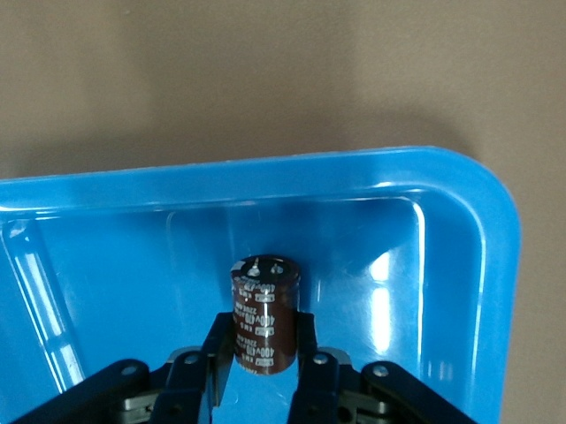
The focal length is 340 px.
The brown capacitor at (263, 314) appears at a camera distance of 5 in.
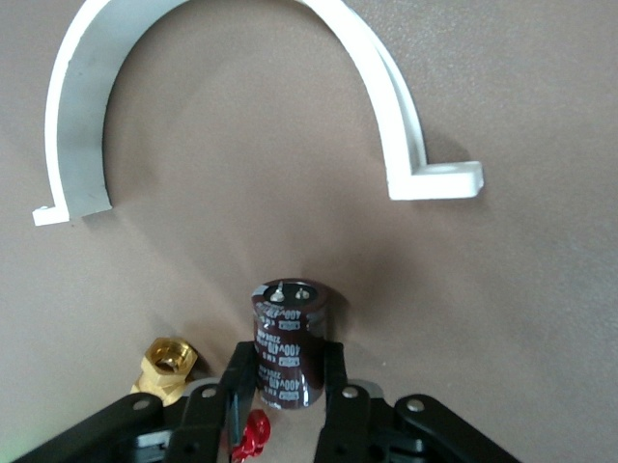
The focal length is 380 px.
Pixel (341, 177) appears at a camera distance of 6 in.
